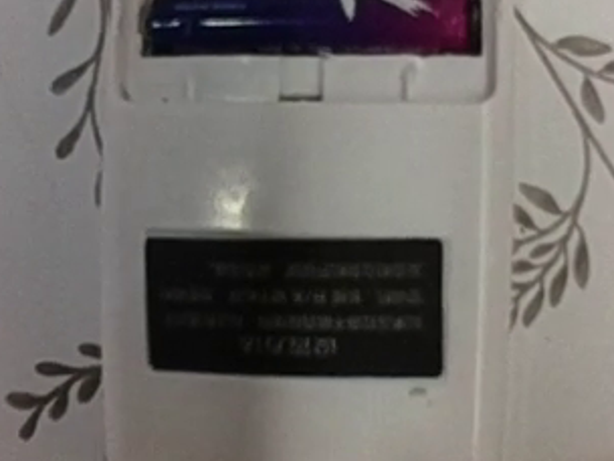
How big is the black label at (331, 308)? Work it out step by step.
Physical size ≈ 3.6 cm
Endpoints: (148, 308), (441, 308)
Size in pixels = 441 − 148 = 293 px
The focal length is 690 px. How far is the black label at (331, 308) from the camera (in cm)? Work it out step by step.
Depth = focal length × physical size ÷ size in pixels = 690 × 3.6 ÷ 293 = 8.5 cm
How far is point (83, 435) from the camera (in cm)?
10.1
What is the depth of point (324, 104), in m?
0.083
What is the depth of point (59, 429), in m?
0.101
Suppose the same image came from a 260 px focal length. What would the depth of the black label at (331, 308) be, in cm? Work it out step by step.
Depth = focal length × physical size ÷ size in pixels = 260 × 3.6 ÷ 293 = 3.2 cm
